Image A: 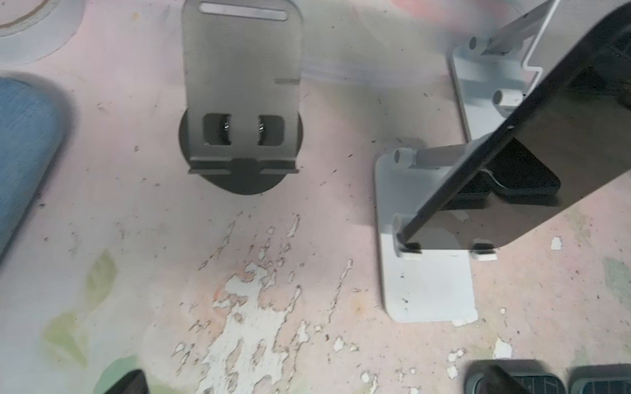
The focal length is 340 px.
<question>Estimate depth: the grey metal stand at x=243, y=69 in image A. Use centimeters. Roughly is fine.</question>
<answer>17 cm</answer>
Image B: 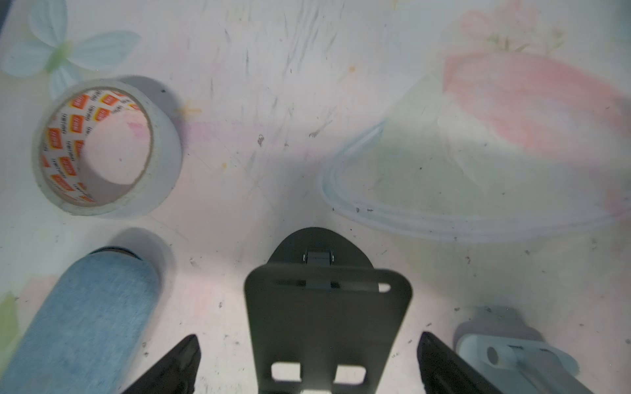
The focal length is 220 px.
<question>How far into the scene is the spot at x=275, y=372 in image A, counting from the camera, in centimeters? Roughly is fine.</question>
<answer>21 cm</answer>
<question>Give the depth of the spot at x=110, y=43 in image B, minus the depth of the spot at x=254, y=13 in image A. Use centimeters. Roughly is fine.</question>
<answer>3 cm</answer>
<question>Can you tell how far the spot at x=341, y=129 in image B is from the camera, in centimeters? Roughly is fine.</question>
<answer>17 cm</answer>
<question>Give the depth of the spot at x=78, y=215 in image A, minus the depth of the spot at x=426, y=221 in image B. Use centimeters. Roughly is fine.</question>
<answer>4 cm</answer>
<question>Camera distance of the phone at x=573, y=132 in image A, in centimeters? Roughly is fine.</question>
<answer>12 cm</answer>
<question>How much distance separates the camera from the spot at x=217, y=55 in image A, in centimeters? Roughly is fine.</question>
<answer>16 cm</answer>
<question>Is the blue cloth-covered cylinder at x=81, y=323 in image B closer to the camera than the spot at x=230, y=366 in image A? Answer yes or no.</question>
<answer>Yes</answer>
